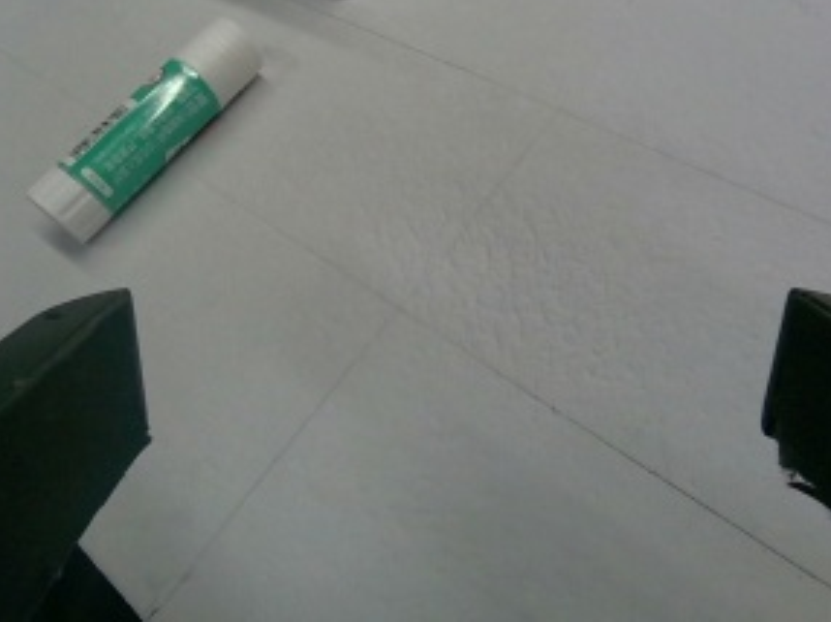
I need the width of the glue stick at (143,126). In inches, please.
Around 1.0 inches.
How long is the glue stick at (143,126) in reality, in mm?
Around 97 millimetres.
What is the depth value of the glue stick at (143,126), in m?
Around 0.221 metres.
